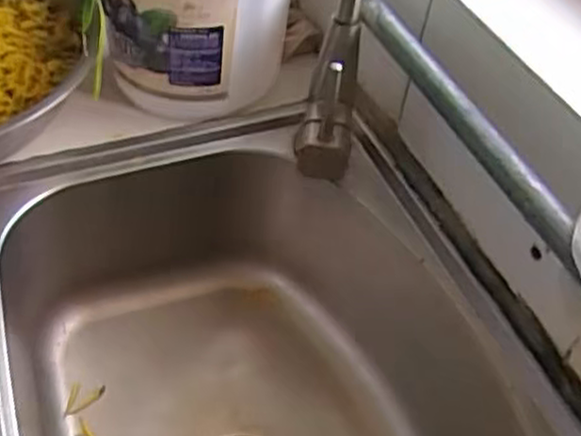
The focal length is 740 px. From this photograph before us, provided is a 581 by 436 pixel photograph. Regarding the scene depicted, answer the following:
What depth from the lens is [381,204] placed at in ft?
2.275

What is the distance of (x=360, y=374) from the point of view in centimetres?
77.1

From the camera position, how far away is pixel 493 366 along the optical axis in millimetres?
605

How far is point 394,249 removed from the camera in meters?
0.760

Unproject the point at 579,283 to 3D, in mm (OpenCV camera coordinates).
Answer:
(160, 37, 462)

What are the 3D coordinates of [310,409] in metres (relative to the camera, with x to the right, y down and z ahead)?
(0.014, 0.187, 0.745)

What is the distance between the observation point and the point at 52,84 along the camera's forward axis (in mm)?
666

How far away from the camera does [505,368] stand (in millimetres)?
599

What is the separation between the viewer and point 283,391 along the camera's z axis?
2.484 feet

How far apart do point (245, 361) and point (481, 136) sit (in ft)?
1.193

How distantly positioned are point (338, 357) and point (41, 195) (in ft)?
1.121

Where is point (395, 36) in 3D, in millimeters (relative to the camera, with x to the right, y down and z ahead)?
(77, -142, 600)

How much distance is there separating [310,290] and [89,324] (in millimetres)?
237

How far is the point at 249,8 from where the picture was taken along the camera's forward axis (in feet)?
2.088

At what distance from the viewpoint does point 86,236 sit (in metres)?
0.713

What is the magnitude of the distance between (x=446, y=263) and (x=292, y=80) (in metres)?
0.237
